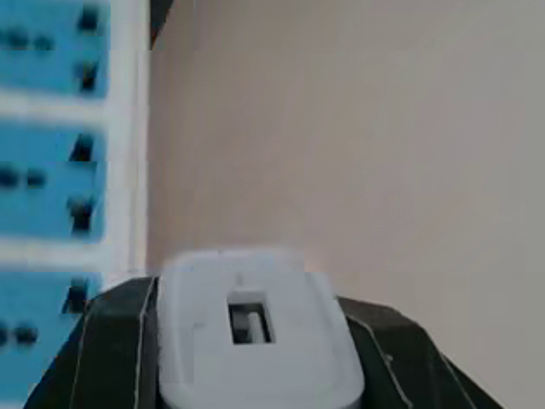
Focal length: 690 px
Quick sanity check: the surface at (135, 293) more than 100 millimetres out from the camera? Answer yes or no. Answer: No.
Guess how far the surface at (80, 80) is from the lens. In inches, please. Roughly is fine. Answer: 8 inches.
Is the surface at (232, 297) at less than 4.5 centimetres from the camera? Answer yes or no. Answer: No.
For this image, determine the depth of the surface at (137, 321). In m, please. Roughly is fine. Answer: 0.08 metres.
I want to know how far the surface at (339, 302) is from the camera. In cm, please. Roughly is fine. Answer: 9 centimetres.
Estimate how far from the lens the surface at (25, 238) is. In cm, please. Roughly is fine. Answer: 17 centimetres.
